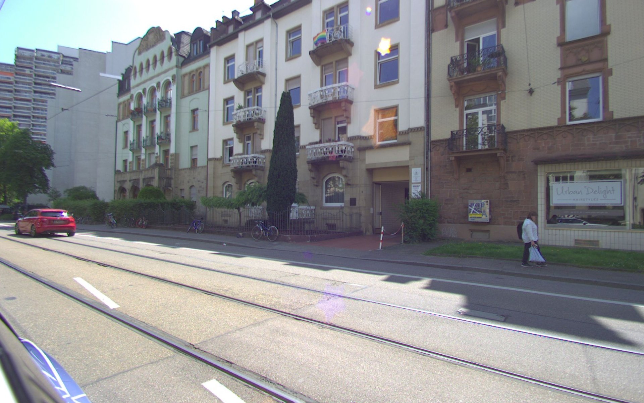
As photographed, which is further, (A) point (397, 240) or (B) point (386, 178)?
(B) point (386, 178)

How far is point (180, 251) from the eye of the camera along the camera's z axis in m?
13.0

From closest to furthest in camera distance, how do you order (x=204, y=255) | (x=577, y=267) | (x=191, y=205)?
(x=577, y=267) → (x=204, y=255) → (x=191, y=205)

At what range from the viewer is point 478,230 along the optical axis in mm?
16161

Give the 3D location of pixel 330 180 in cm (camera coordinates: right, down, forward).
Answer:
(91, -128, 2204)

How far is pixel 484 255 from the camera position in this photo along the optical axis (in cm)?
1090

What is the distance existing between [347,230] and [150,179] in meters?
21.7

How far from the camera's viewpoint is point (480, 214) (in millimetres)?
15856

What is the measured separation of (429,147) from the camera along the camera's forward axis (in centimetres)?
1781

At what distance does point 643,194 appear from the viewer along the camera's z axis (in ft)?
53.3

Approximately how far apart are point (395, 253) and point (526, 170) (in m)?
7.64

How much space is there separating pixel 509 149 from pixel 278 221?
11480 mm

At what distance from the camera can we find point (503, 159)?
15.2 meters

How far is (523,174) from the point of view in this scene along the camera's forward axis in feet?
49.3

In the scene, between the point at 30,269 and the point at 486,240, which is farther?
the point at 486,240

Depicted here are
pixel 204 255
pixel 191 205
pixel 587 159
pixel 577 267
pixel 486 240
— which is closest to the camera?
pixel 577 267

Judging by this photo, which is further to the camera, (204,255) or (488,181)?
(488,181)

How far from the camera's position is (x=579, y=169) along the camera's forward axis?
1384 cm

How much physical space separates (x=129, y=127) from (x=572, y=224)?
41.8m

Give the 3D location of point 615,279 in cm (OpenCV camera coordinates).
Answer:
(719, 185, 805)

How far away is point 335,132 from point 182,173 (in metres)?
18.2

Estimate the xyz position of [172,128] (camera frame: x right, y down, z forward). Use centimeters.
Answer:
(-1417, -684, 3291)

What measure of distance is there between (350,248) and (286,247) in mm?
2873
